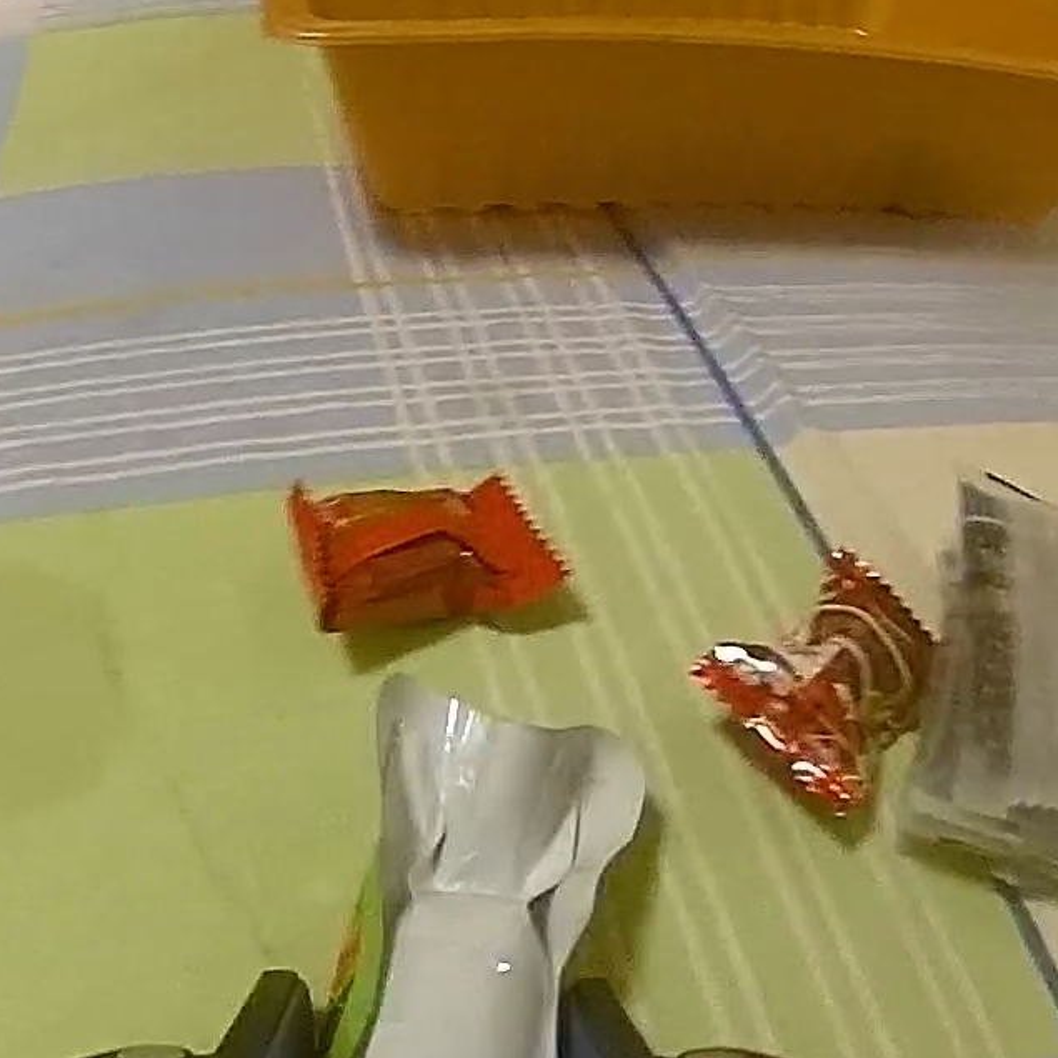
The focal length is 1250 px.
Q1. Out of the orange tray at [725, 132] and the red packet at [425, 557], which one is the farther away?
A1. the orange tray

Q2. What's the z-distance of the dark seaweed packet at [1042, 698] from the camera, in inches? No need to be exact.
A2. 7 inches

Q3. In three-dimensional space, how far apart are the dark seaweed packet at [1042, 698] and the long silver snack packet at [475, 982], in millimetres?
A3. 109 millimetres

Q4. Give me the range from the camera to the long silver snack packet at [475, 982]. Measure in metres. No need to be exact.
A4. 0.14 metres

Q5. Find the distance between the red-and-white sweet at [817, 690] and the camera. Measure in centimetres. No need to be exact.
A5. 20 centimetres

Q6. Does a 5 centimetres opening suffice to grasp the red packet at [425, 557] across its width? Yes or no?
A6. yes

